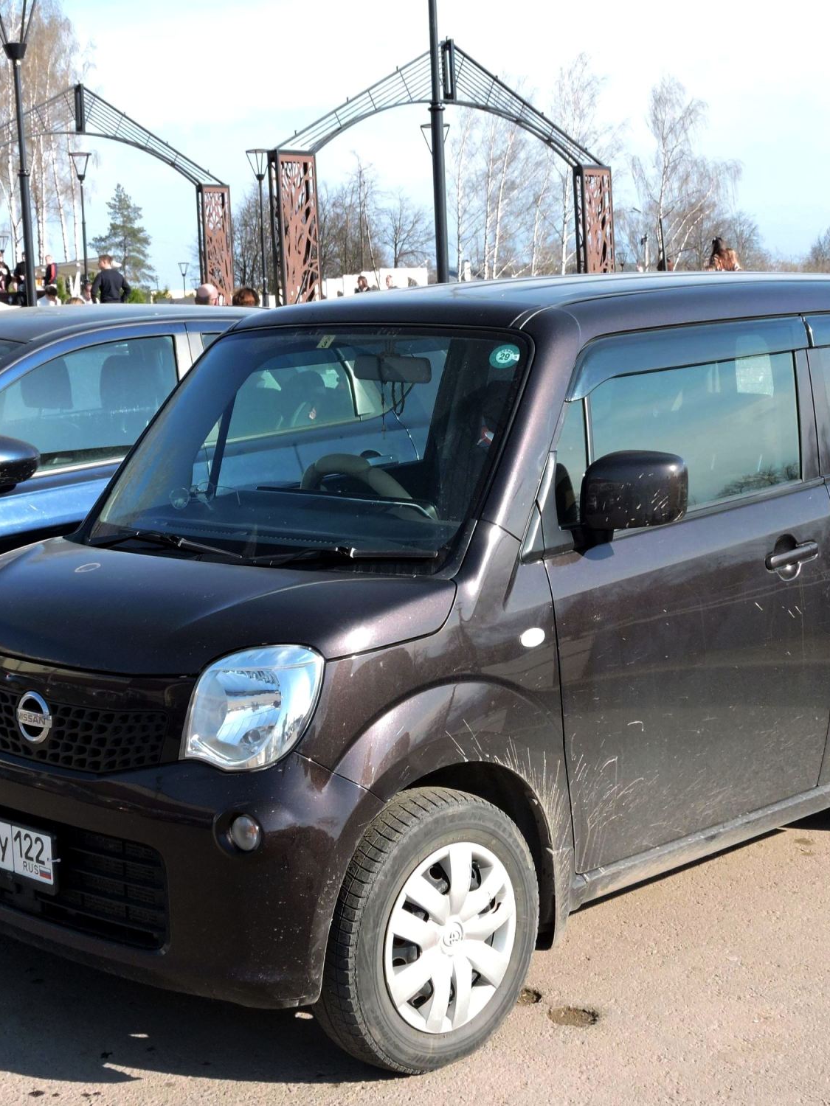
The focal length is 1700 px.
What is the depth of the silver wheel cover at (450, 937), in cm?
357.1
